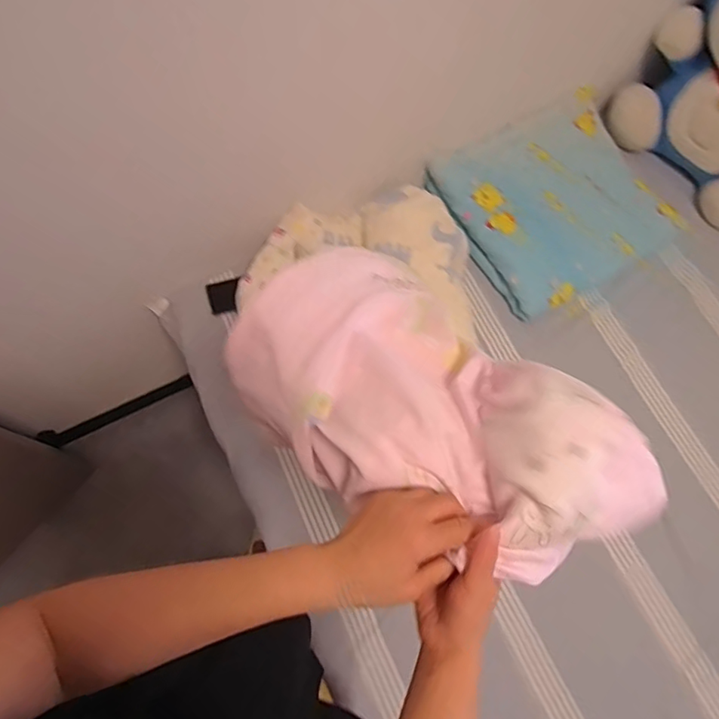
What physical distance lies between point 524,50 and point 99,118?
86.4 centimetres

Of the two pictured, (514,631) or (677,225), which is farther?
(677,225)

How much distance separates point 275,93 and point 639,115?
822mm

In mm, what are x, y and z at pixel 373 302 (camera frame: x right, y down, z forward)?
(16, -62, 551)

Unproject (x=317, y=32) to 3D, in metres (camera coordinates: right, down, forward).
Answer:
(-0.076, -0.594, 0.906)

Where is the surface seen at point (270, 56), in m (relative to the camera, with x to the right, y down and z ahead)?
(-0.157, -0.536, 0.886)

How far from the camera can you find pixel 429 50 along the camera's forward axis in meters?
1.03

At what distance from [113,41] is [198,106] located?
201mm

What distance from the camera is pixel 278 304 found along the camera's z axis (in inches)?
20.87

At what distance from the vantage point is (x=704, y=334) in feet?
3.43

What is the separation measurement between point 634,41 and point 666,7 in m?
0.07

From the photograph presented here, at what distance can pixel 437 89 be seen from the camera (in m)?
1.08

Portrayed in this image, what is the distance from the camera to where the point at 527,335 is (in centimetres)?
106.9

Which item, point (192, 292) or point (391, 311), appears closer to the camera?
point (391, 311)

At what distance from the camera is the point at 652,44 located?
1054 mm

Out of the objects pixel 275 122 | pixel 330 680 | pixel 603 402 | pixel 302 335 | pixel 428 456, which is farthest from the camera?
pixel 275 122

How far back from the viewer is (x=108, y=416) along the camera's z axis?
1.34 metres

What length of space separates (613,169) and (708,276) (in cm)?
30.5

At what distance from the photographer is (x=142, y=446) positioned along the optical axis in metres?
1.41

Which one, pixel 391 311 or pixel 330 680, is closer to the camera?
pixel 391 311

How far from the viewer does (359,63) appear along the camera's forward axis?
3.254 ft

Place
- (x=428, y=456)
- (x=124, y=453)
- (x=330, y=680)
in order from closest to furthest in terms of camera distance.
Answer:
(x=428, y=456), (x=330, y=680), (x=124, y=453)

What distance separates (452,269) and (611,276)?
0.36m
